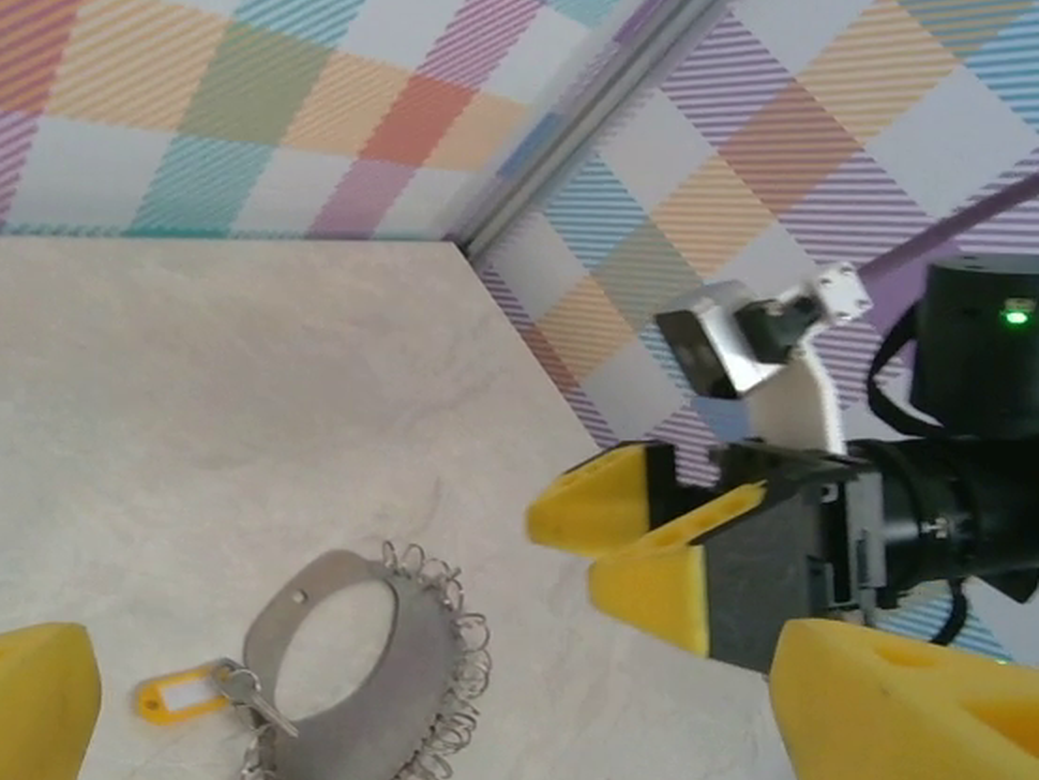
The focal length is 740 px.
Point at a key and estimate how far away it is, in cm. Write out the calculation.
Pixel: (237, 681)
Opposite edges: (215, 665), (297, 733)
Apparent size = √((297 - 215)² + (733 - 665)²) = 107 px
Real size ≈ 5.4 cm
Depth = focal length × real size / apparent size = 740 × 5.4 / 107 = 37.3 cm
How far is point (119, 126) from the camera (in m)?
0.459
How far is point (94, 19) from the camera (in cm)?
39.3
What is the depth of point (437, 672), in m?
0.451
